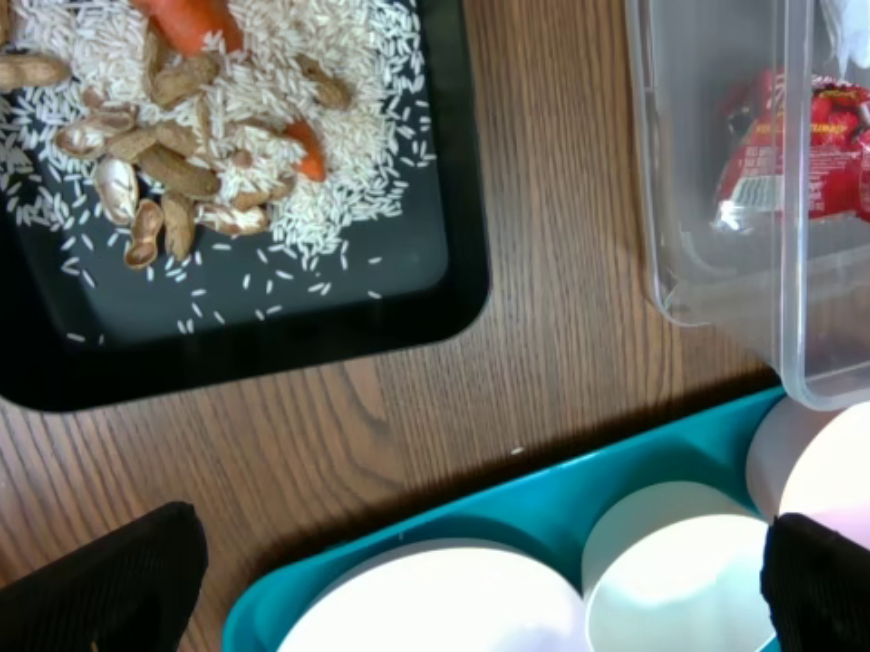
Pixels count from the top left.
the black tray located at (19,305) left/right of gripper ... left
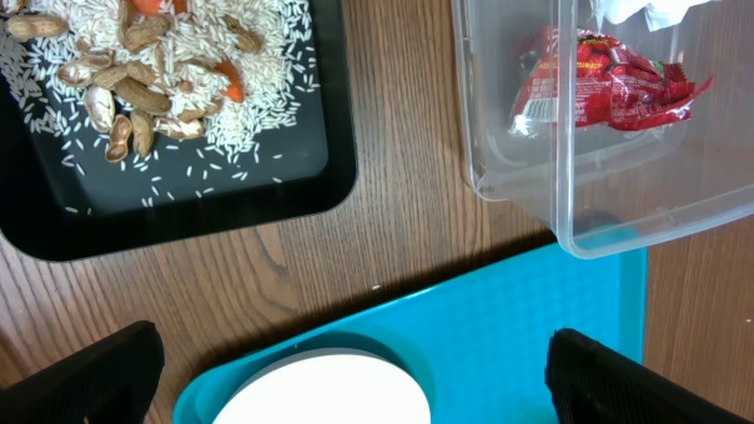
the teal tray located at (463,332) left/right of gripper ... right
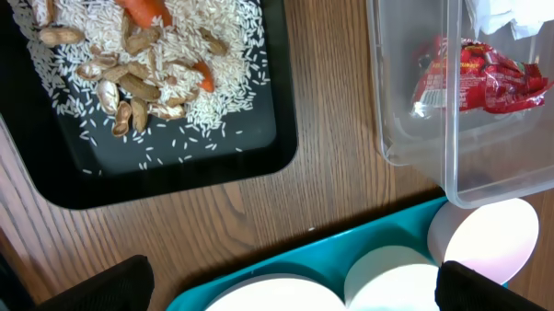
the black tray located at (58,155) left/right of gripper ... left
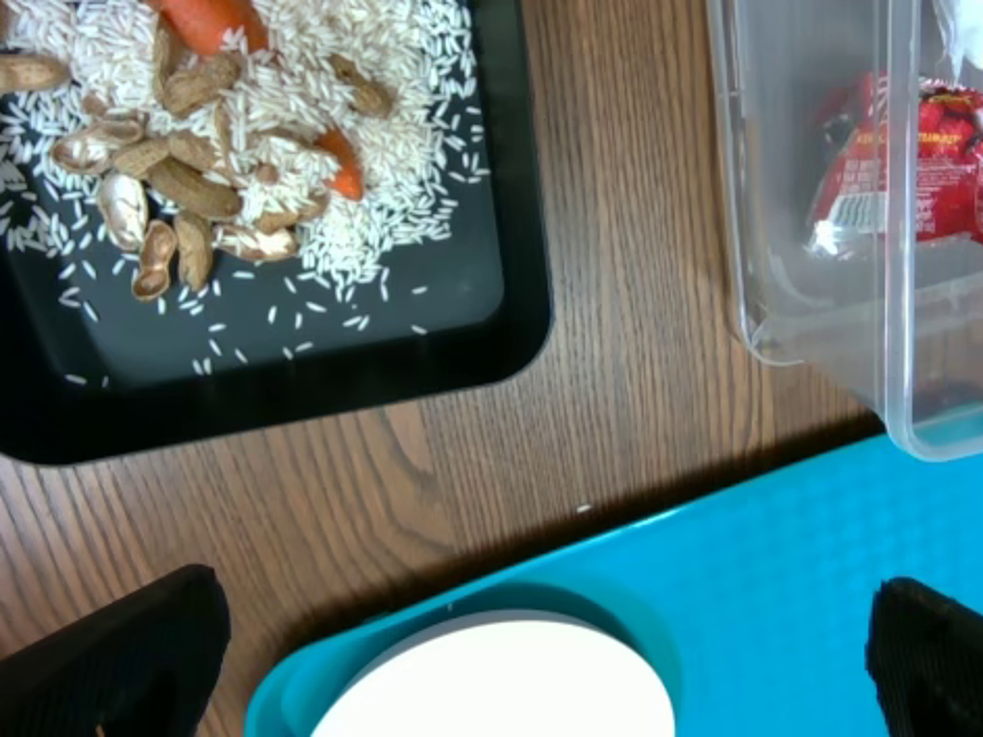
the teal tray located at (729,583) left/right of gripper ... right
